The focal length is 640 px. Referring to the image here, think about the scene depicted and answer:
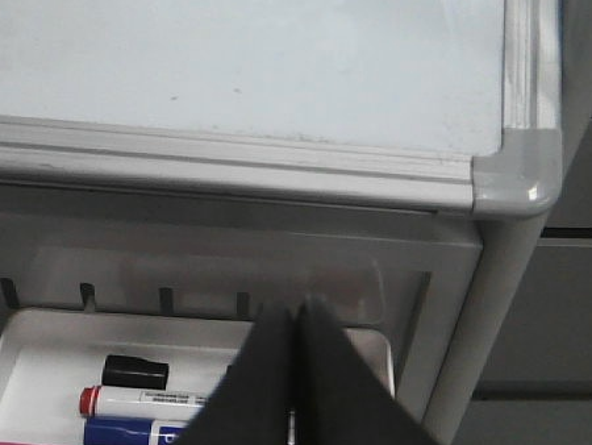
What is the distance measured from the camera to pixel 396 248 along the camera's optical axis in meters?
0.29

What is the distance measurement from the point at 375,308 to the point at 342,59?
15.2cm

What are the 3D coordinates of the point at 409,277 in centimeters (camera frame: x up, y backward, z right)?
(-2.6, -31.3, 5.5)

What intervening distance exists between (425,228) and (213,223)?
0.09 metres

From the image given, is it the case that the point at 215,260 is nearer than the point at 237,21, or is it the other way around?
the point at 237,21

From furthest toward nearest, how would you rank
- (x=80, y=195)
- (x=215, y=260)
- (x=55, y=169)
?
(x=215, y=260)
(x=80, y=195)
(x=55, y=169)

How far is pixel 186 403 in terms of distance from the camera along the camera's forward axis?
1.098ft

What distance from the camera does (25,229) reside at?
0.29 metres

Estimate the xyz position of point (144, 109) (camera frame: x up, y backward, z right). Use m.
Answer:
(0.040, -0.226, -0.054)

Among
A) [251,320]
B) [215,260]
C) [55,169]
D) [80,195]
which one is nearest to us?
[55,169]

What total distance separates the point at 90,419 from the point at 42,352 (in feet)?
0.16

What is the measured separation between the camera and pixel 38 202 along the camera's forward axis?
0.27 m

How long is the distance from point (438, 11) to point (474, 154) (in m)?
0.06

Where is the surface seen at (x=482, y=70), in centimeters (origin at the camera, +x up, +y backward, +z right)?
(5.6, -23.3, 6.8)

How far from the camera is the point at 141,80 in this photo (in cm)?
22.7

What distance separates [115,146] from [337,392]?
161 mm

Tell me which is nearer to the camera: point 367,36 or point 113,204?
point 367,36

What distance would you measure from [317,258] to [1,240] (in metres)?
0.14

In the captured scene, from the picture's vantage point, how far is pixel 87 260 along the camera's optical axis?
313 mm

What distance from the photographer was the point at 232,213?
10.64 inches

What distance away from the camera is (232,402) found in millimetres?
81

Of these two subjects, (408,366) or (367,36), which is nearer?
(367,36)

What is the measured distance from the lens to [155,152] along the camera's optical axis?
223 mm
